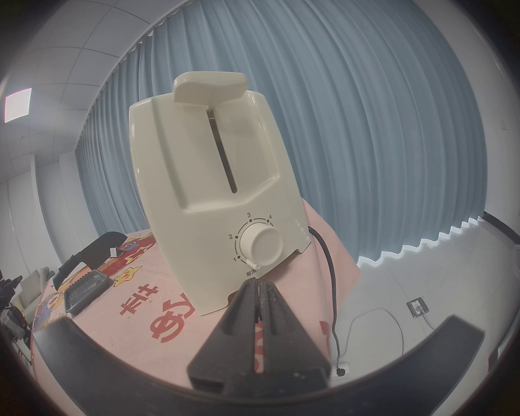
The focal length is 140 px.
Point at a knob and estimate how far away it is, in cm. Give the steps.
Location: (260, 240)
Edges: (252, 223), (270, 264)
Size in the image = √((270 − 252)² + (264 − 223)²) = 45 px
Physical size ≈ 3.1 cm
Depth = focal length × physical size ÷ size in the image = 140 × 3.1 ÷ 45 = 9.6 cm
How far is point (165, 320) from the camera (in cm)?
8.7
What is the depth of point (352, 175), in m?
0.75
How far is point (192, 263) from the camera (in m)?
0.08
